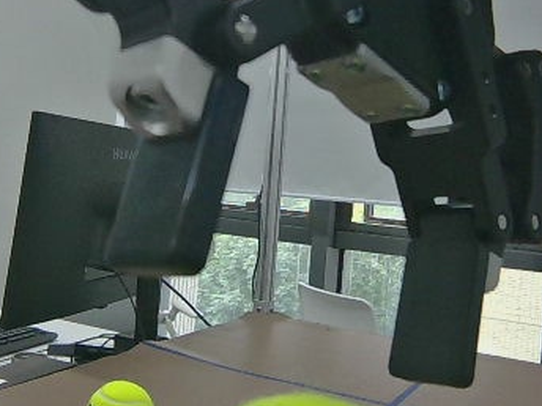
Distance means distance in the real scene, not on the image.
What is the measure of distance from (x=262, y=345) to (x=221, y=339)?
0.069 meters

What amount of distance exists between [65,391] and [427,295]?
0.779 m

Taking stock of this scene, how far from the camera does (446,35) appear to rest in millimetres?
189

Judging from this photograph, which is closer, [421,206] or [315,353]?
[421,206]

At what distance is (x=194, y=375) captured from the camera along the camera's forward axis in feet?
3.318

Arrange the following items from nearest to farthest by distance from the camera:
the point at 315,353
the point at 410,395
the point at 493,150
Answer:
the point at 493,150 < the point at 410,395 < the point at 315,353

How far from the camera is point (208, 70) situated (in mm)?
129

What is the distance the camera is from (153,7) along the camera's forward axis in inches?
4.87

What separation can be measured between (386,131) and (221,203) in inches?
3.59

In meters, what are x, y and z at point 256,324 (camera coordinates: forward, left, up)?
(1.356, 0.028, -0.223)

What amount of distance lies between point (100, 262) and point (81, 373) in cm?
31.4

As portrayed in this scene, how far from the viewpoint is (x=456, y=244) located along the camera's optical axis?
206 millimetres

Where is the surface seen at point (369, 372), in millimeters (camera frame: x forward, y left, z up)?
(1111, -147, -252)

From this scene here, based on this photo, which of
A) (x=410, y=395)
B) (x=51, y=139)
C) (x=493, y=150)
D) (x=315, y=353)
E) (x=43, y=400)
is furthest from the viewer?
(x=315, y=353)

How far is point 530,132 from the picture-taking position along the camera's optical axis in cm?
21.3

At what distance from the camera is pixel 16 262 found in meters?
1.047

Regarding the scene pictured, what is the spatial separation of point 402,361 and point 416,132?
63 millimetres

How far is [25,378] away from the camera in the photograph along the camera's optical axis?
1046mm

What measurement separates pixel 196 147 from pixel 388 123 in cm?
9.4

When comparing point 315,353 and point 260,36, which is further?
point 315,353

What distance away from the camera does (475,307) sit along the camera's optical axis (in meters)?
0.200

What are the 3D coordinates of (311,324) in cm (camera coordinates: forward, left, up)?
(139.7, -7.5, -23.0)
